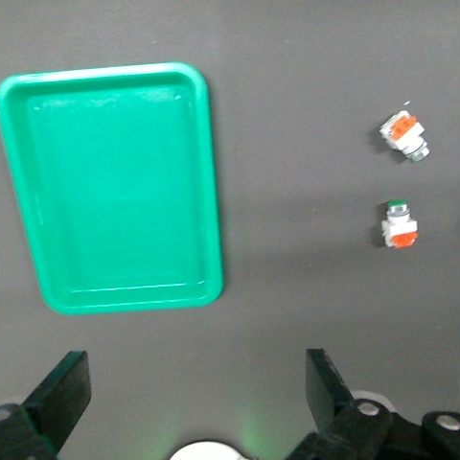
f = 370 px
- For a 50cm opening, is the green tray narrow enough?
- Yes.
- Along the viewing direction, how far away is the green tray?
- Around 50.5cm.
